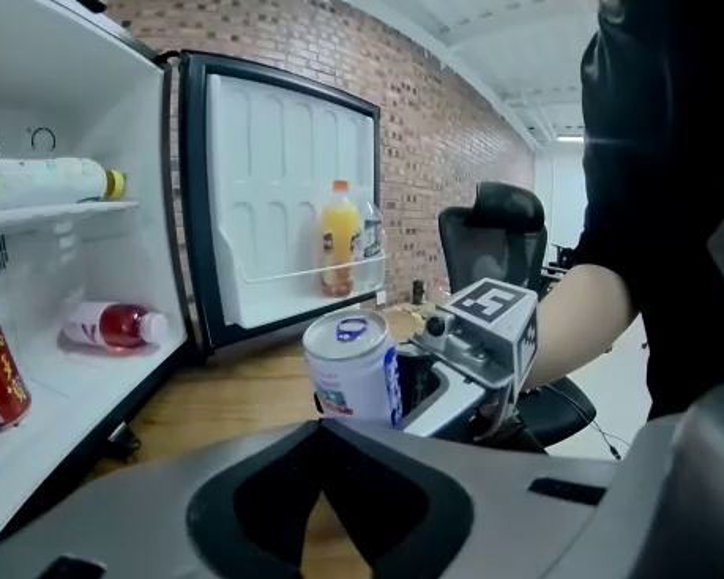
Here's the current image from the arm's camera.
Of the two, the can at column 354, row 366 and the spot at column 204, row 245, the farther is the spot at column 204, row 245.
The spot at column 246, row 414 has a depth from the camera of 0.277 m.
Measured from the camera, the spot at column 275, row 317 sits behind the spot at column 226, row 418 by 0.128 m.
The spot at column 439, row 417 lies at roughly 0.143 m from the camera.
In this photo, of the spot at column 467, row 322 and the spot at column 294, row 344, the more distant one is the spot at column 294, row 344.
